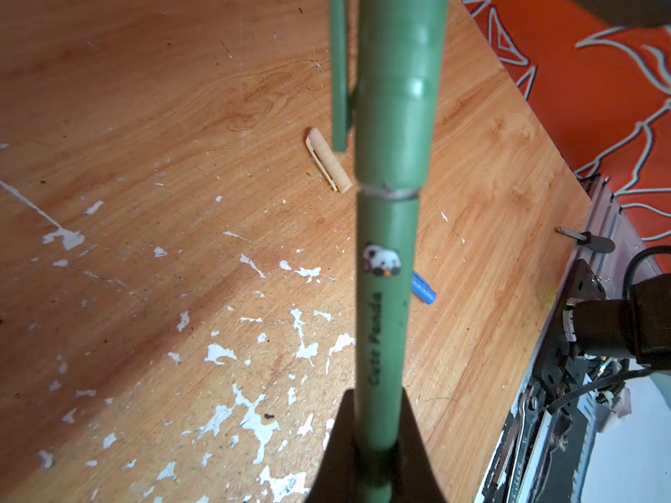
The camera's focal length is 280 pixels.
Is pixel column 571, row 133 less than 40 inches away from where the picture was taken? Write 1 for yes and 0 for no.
1
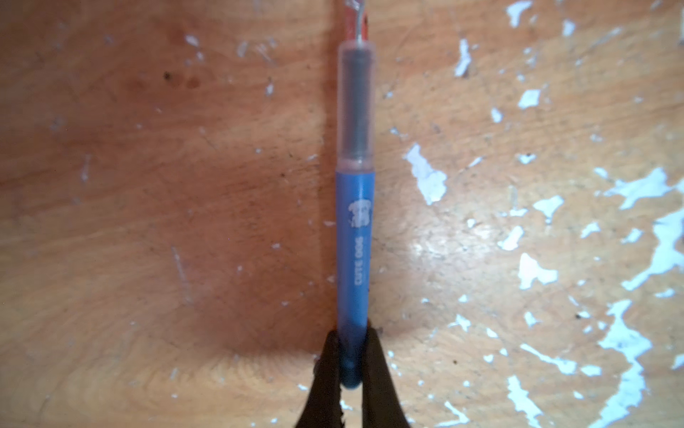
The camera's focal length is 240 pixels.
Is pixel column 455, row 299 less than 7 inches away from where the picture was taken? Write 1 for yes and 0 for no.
1
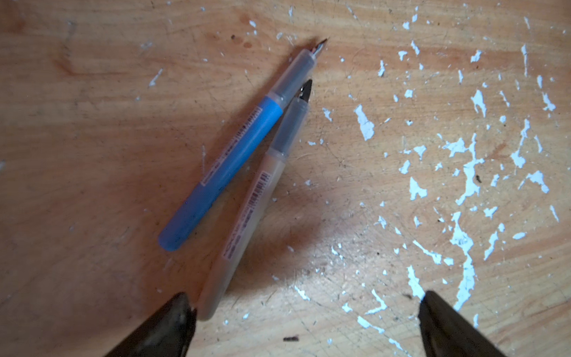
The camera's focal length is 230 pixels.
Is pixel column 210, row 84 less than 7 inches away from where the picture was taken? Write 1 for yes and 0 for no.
1
